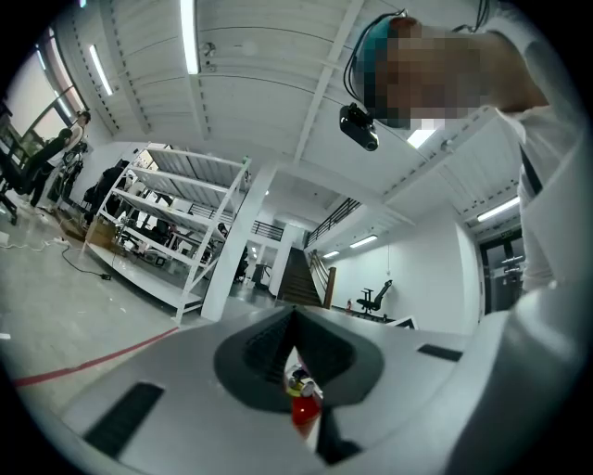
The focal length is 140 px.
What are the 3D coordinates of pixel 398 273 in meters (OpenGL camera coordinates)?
(2.683, -0.927, -3.069)

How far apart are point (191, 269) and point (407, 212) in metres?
4.153

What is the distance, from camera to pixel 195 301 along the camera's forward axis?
4.346 feet

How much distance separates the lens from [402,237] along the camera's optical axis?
3267 millimetres

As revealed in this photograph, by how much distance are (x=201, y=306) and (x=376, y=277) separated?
430.0 cm

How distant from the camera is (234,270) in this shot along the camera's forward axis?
162.9 cm

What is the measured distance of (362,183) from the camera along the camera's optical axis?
2.574 metres

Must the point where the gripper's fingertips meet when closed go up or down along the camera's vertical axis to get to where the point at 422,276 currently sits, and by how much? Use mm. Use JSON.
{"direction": "down", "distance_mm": 806}

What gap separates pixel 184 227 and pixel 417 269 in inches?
182.82

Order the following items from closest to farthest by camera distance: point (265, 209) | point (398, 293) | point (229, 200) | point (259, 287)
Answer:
point (229, 200) < point (398, 293) < point (259, 287) < point (265, 209)

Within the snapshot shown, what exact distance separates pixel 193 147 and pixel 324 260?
19.926 feet

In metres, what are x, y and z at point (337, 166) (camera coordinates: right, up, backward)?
(0.798, 1.325, -2.386)

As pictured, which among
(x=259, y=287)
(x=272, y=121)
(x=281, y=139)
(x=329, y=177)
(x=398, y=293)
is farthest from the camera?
(x=259, y=287)

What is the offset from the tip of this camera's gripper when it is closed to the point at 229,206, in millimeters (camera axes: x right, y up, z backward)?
(-893, 472, -1651)

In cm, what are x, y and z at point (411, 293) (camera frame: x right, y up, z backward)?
(267.1, -128.7, -252.0)

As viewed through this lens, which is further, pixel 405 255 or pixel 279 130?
pixel 405 255

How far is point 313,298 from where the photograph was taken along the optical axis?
12.706ft

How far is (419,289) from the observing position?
7.810ft

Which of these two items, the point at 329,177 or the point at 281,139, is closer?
the point at 281,139

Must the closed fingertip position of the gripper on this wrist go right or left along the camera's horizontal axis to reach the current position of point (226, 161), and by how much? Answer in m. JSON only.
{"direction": "left", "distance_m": 0.871}

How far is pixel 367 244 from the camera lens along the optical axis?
15.173ft

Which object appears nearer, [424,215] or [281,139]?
[281,139]

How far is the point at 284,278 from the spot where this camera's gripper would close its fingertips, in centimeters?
360.2

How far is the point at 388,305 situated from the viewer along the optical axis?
9.807ft

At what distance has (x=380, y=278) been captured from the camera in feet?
11.820

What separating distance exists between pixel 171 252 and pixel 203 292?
0.699 metres

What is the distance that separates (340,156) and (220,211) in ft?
6.949
